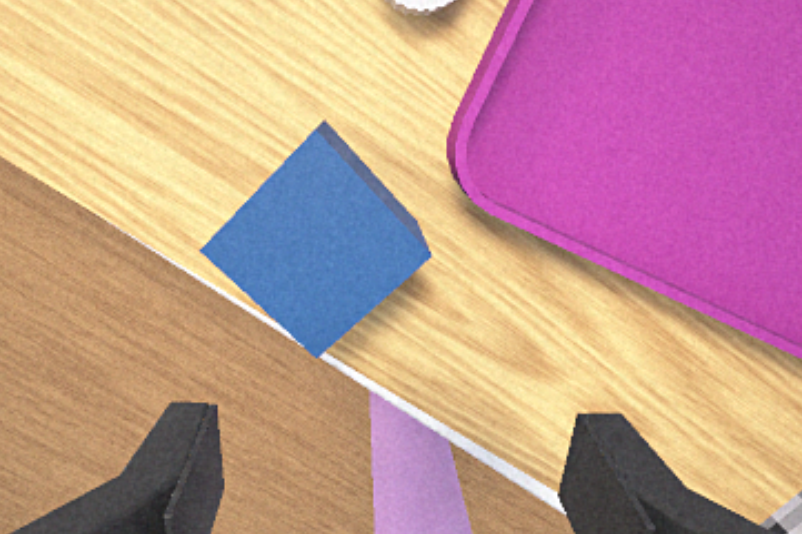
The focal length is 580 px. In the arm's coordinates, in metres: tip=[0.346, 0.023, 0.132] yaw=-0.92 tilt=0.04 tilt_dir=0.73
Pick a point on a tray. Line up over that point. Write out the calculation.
Tray: at (720, 121)
Spot straight below the gripper: (379, 298)
Gap right in the picture ≈ 0.135 m
Gap up in the picture ≈ 0.060 m
Picture right, in the arm's axes = (cos(yaw), sin(yaw)) = (cos(-0.92), sin(-0.92)) = (0.606, -0.796)
Picture up, in the arm's axes = (-sin(yaw), cos(yaw)) = (0.796, 0.606)
Move = gap right · picture right + gap up · picture up = 0.135 · (0.606, -0.796) + 0.060 · (0.796, 0.606) = (0.130, -0.071) m
New position = tip + move = (0.346, 0.023) + (0.130, -0.071) = (0.476, -0.048) m
Distance to move = √(0.130² + (-0.071)²) = 0.148 m
Already lined up (within 0.02 m)? 0.148 ≥ 0.02, so no
